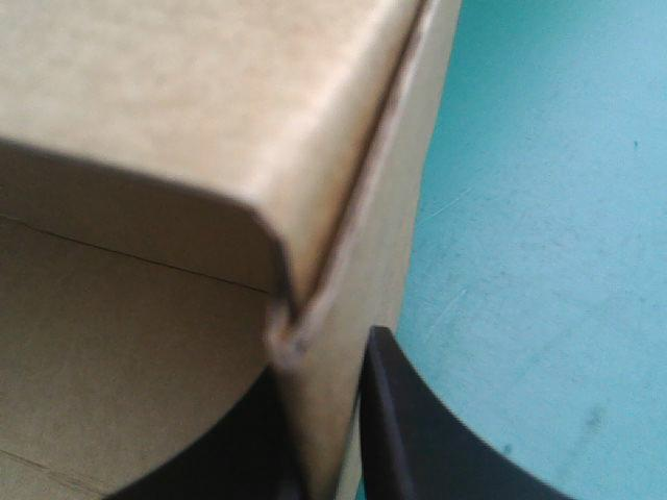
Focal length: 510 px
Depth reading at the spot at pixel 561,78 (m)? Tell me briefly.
Close to 0.306 m.
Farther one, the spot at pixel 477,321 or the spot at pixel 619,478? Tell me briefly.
That would be the spot at pixel 477,321.
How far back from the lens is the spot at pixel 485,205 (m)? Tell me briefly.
The camera is 0.270 m from the spot at pixel 485,205.
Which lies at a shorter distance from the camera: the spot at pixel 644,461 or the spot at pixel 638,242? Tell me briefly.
Closer: the spot at pixel 644,461
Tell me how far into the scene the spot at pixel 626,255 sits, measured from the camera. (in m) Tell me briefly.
Around 0.248 m.
